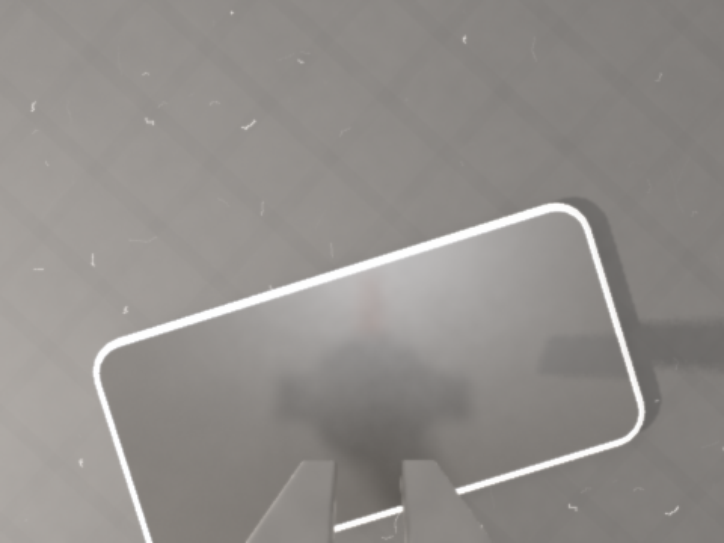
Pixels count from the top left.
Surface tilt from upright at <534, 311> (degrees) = 90
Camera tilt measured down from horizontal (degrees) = 88
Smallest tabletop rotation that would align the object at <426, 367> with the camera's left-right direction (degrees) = 17
